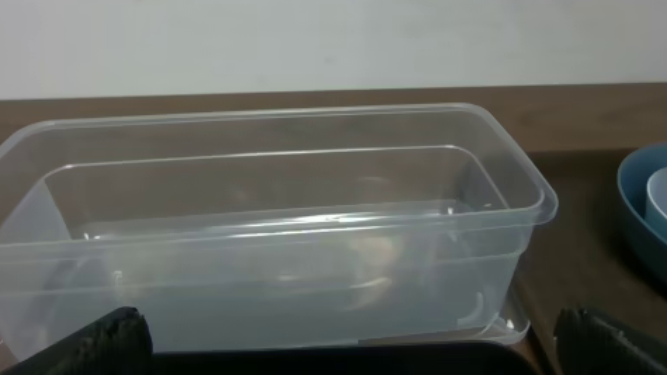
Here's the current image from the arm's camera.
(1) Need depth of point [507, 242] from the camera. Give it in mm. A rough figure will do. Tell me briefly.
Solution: The scene depth at point [507, 242] is 236 mm.
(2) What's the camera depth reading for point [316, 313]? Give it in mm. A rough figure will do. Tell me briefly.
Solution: Point [316, 313] is at a depth of 259 mm.
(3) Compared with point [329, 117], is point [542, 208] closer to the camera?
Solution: Yes
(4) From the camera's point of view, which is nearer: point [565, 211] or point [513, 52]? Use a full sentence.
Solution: Between point [565, 211] and point [513, 52], the lens is nearest to point [565, 211].
